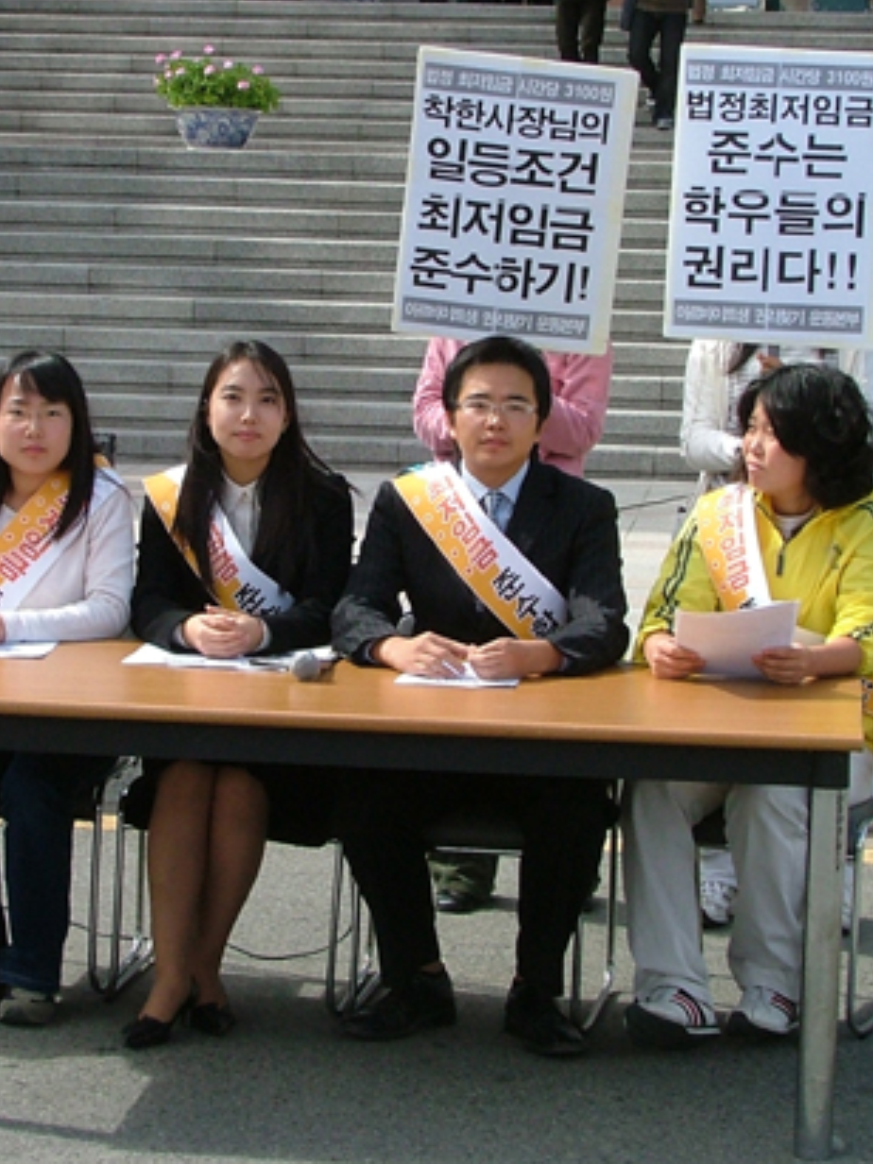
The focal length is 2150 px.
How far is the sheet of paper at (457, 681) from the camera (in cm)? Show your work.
Edge pixels: (398, 675), (519, 681)
Physical span ≈ 26.1 cm
Span in the image = √((519 − 398)² + (681 − 675)²) = 121 px
Distance = focal length × physical span / span in the image = 2150 × 26.1 / 121 = 463.8 cm
